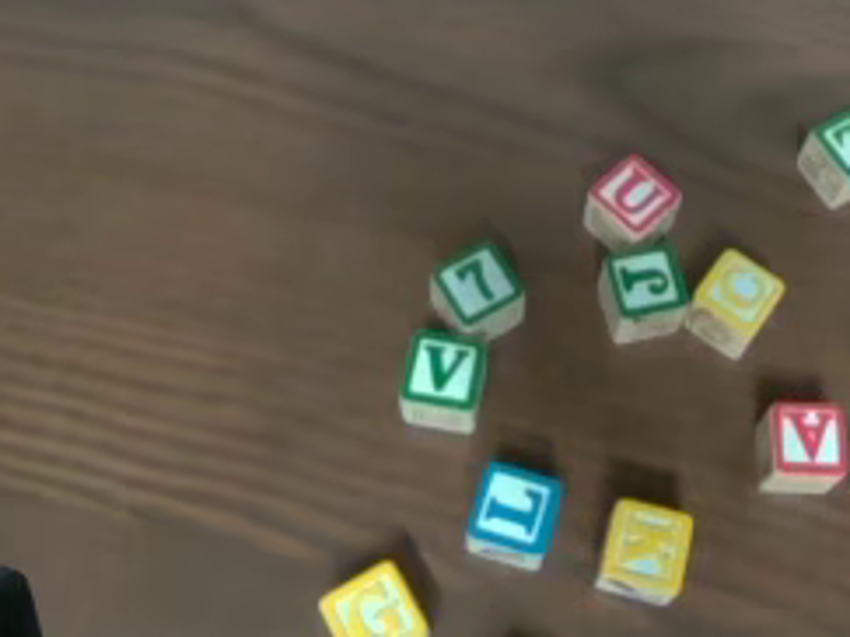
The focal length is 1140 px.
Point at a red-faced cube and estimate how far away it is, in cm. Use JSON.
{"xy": [802, 425], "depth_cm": 45.6}
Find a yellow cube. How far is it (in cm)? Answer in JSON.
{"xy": [376, 617], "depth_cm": 40.9}
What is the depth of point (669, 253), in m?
0.484
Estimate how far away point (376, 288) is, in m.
0.499
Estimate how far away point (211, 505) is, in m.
0.451
